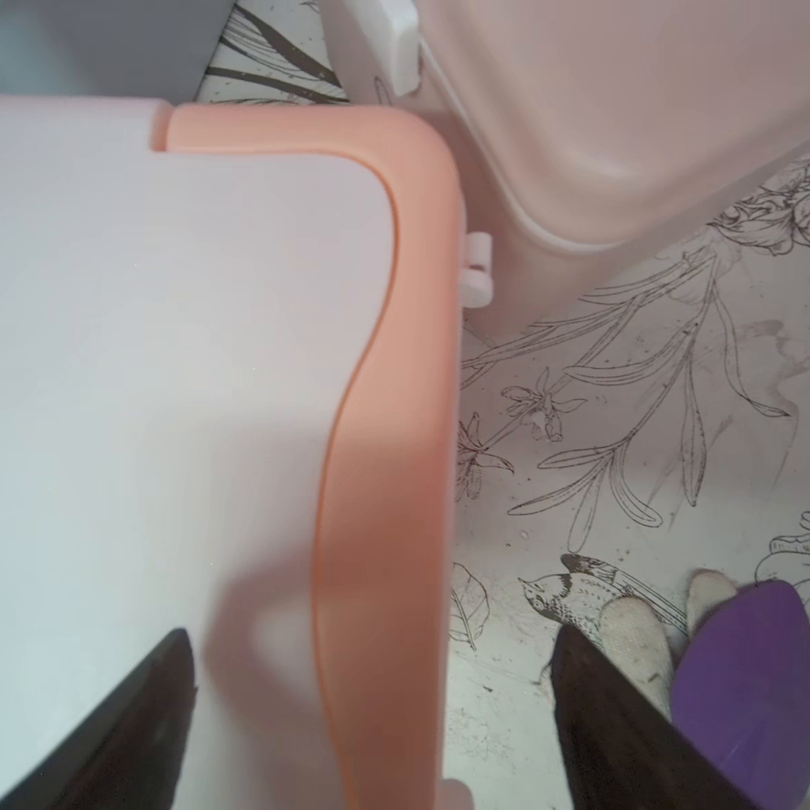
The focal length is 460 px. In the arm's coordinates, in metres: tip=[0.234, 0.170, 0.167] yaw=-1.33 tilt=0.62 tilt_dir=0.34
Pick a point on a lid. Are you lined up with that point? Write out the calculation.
Lid: at (628, 105)
Spot straight below the gripper: (375, 646)
Offset right in the picture ≈ 0.064 m
Offset up in the picture ≈ 0.123 m
Picture right, in the arm's axes = (cos(yaw), sin(yaw)) = (cos(-1.33), sin(-1.33)) = (0.238, -0.971)
Picture up, in the arm's axes = (-sin(yaw), cos(yaw)) = (0.971, 0.238)
Move = offset right × picture right + offset up × picture up = 0.064 × (0.238, -0.971) + 0.123 × (0.971, 0.238) = (0.135, -0.033) m
Target = tip + move = (0.234, 0.170) + (0.135, -0.033) = (0.369, 0.137) m
Length of the move = √(0.135² + (-0.033)²) = 0.139 m
Lined up (within 0.02 m)? 0.139 ≥ 0.02, so no
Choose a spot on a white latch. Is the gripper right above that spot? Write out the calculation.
White latch: at (474, 274)
Spot straight below the gripper: (375, 646)
Offset right in the picture ≈ 0.027 m
Offset up in the picture ≈ 0.087 m
Picture right, in the arm's axes = (cos(yaw), sin(yaw)) = (cos(-1.33), sin(-1.33)) = (0.238, -0.971)
Picture up, in the arm's axes = (-sin(yaw), cos(yaw)) = (0.971, 0.238)
Move = offset right × picture right + offset up × picture up = 0.027 × (0.238, -0.971) + 0.087 × (0.971, 0.238) = (0.091, -0.006) m
Target = tip + move = (0.234, 0.170) + (0.091, -0.006) = (0.325, 0.164) m
Length of the move = √(0.091² + (-0.006)²) = 0.091 m
Lined up (within 0.02 m)? 0.091 ≥ 0.02, so no
